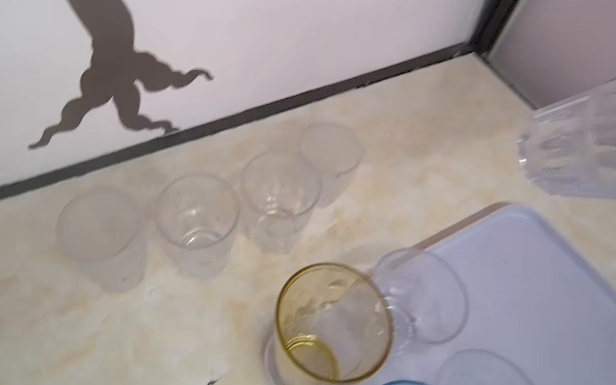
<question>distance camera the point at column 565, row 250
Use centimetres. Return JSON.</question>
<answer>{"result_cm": 53.5}</answer>
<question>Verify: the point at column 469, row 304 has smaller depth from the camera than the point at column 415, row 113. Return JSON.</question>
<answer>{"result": true}</answer>
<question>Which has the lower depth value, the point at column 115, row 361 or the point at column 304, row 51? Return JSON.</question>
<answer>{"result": "point at column 115, row 361"}</answer>
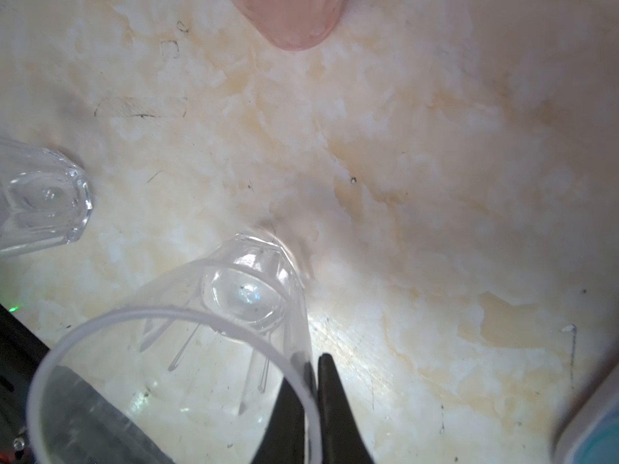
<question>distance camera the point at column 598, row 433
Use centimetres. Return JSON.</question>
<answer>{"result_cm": 14.5}</answer>
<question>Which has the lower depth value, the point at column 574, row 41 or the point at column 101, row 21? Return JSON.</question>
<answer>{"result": "point at column 574, row 41"}</answer>
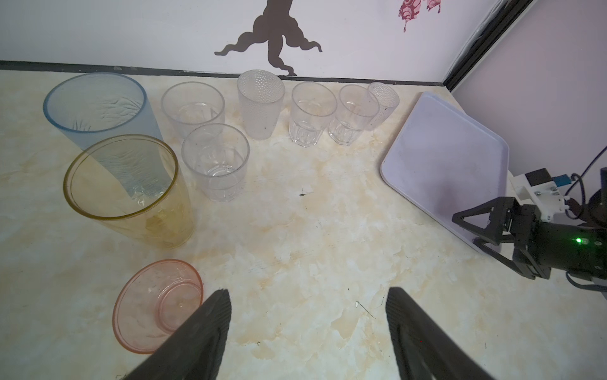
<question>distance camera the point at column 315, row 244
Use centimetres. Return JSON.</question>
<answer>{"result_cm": 34.1}</answer>
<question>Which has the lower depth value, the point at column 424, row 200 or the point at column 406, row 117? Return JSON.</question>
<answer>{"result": "point at column 424, row 200"}</answer>
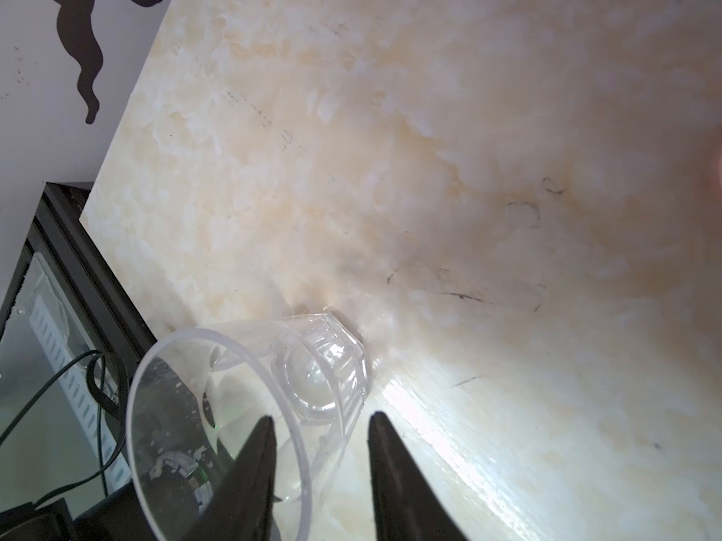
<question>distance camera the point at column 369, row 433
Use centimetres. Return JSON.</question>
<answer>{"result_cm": 9.9}</answer>
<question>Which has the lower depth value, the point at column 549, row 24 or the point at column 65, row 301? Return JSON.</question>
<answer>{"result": "point at column 549, row 24"}</answer>
